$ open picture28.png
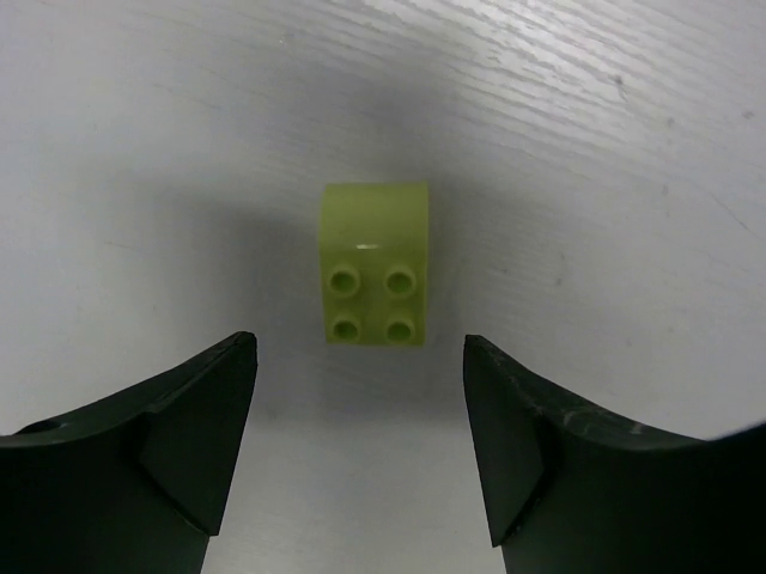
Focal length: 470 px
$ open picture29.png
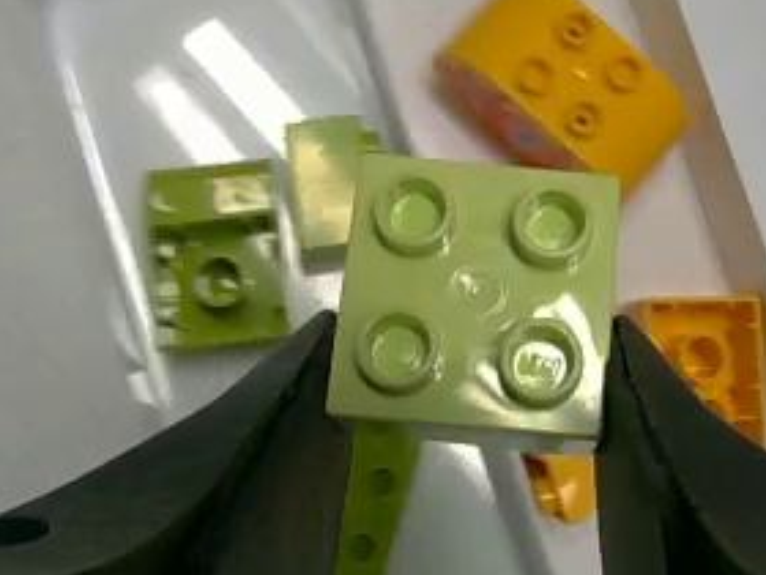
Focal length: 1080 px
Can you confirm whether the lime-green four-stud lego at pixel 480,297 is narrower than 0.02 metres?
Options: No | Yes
No
